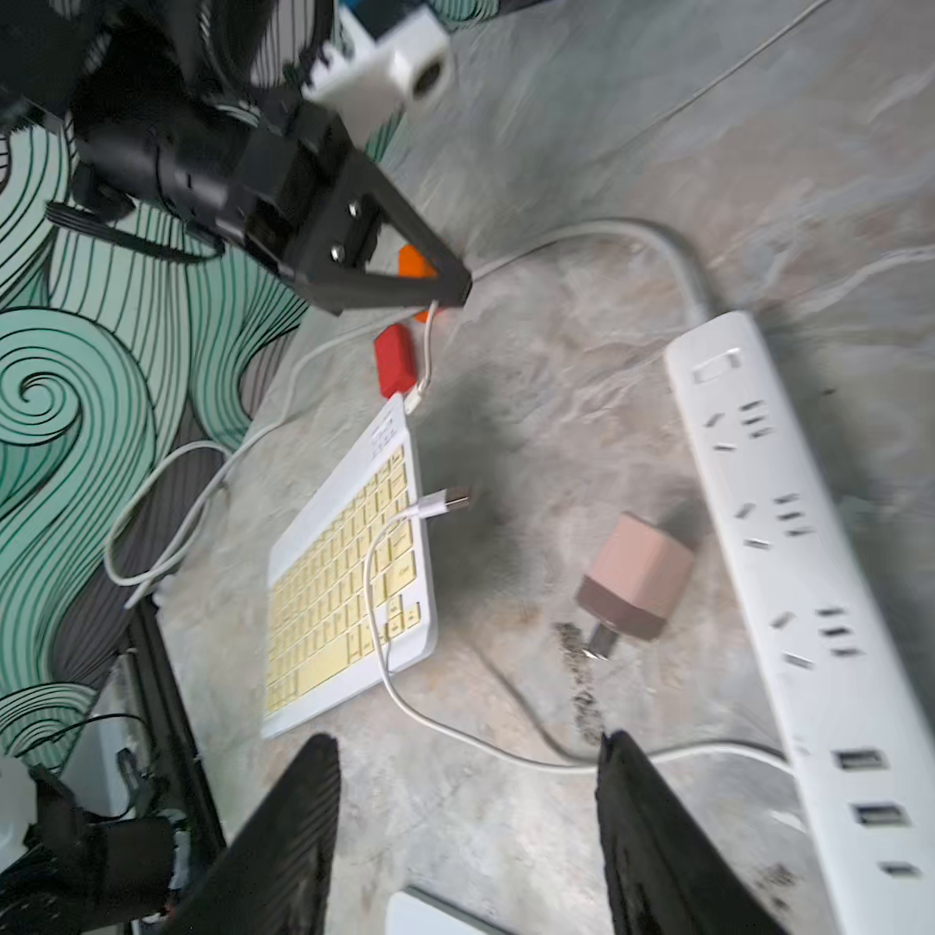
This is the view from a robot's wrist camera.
Where does the power strip located at (908, 878) sit relative to the end effector, in its frame, along all three axes?
=> 5.1 inches right, 3.2 inches down, 0.9 inches forward
